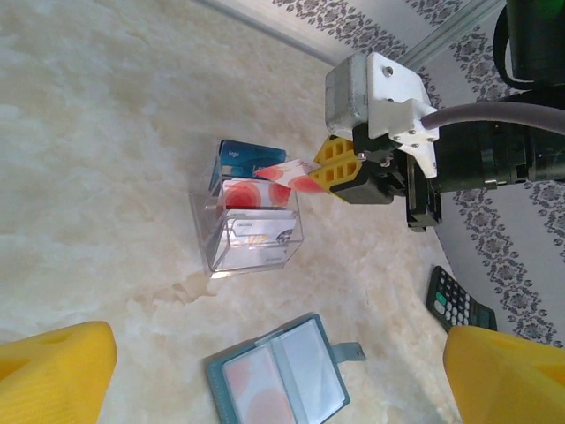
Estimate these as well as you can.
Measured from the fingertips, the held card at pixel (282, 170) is twenty-one centimetres away.
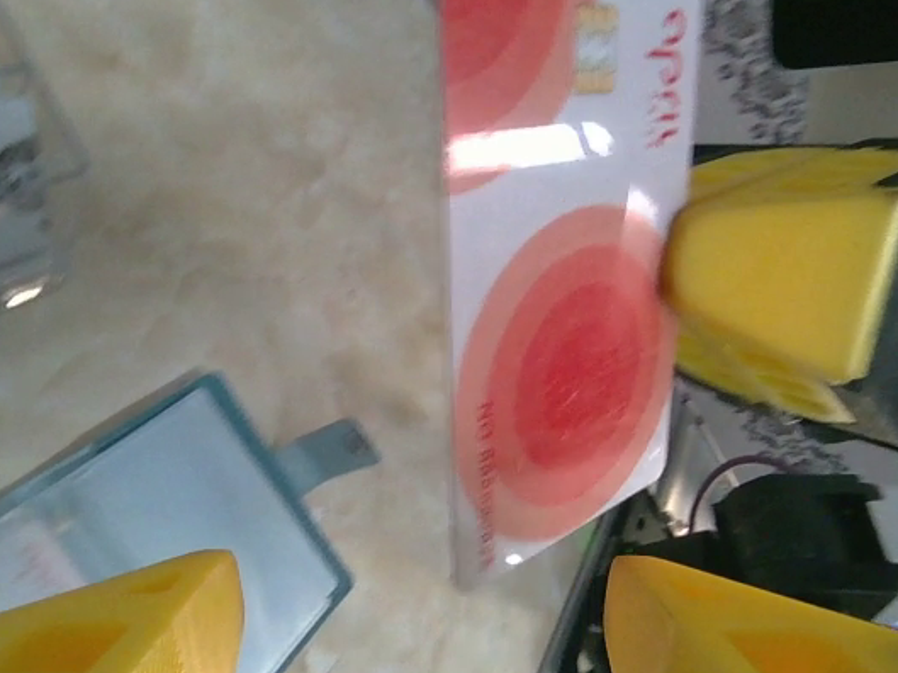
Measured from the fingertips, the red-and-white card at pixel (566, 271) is five centimetres away.
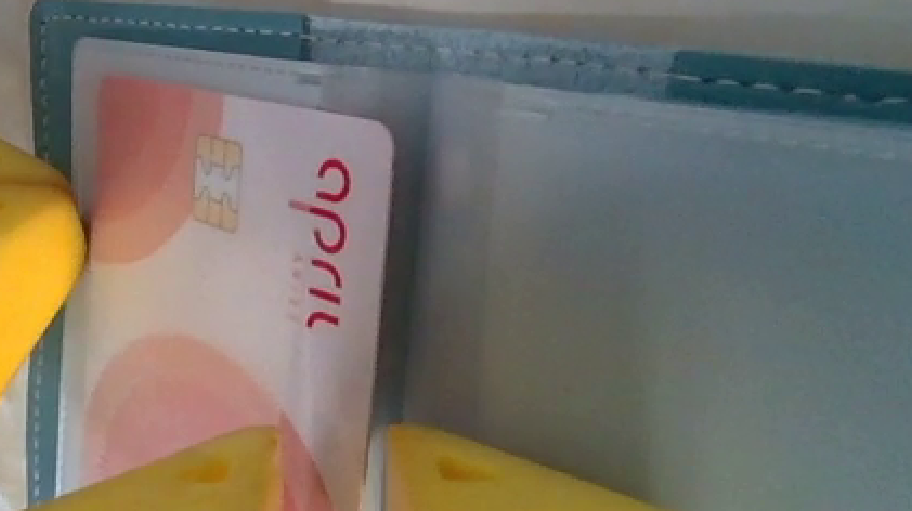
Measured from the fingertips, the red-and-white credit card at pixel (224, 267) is three centimetres away.
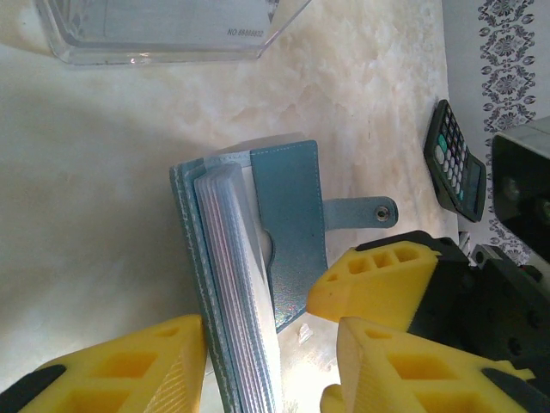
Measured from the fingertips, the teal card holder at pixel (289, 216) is ten centimetres away.
